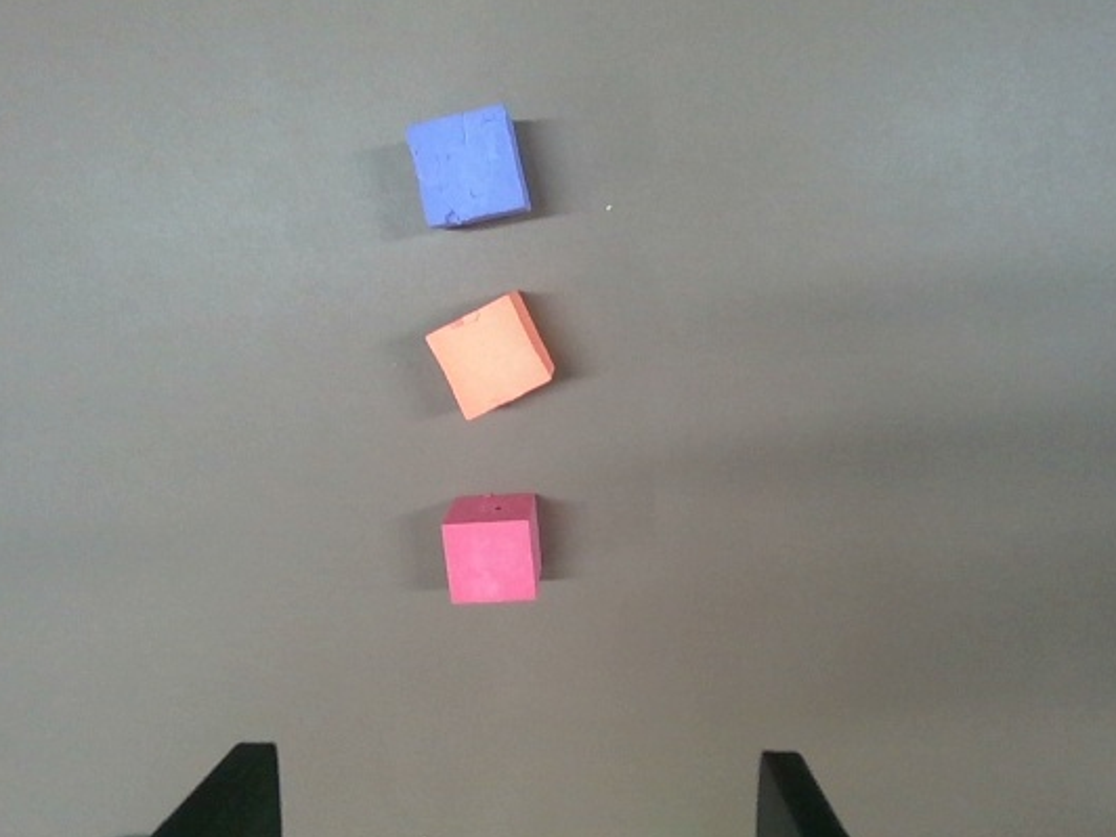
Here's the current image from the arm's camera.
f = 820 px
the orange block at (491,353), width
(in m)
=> 0.064
